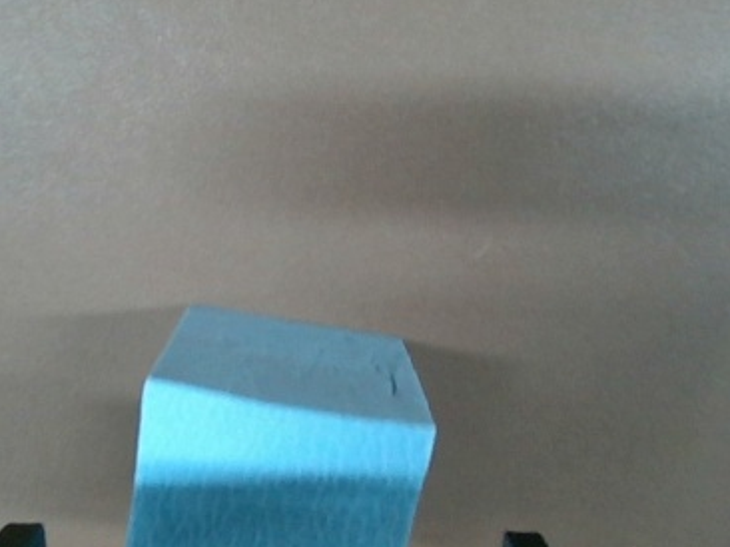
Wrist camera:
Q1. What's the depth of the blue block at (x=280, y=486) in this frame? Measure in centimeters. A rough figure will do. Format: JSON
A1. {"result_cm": 15}

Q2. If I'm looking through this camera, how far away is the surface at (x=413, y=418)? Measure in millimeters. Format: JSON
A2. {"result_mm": 152}

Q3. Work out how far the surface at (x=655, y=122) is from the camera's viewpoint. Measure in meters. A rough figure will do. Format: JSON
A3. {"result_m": 0.20}

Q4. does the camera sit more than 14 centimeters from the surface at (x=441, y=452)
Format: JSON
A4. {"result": true}

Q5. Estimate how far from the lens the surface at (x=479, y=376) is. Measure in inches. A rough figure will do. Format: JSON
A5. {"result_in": 8}

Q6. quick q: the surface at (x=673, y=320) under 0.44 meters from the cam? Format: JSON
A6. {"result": true}

